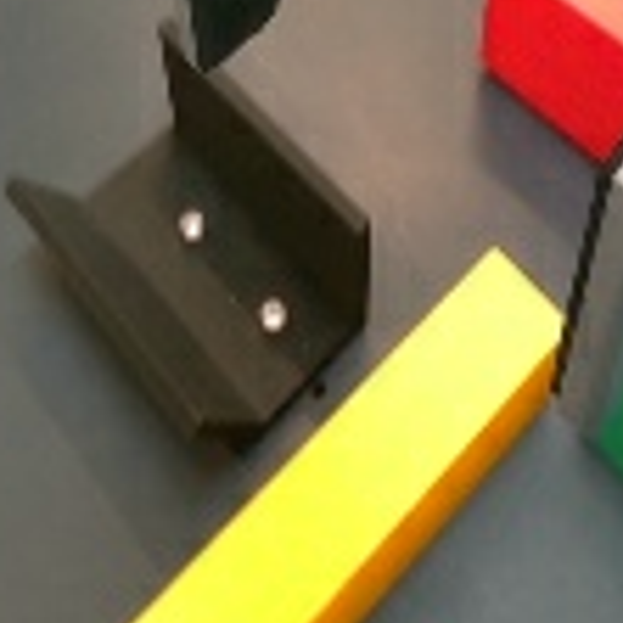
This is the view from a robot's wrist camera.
farther target (the spot at x=412, y=468, the spot at x=260, y=350): spot at x=260, y=350
estimated depth of the spot at x=81, y=232 (millimeters): 359
the spot at x=260, y=423 depth value (millimeters): 333
distance from camera to the spot at x=457, y=25 (millimeters): 442
the spot at x=232, y=384 observed depth (millimeters): 343
the spot at x=70, y=507 observed depth (millimeters): 330
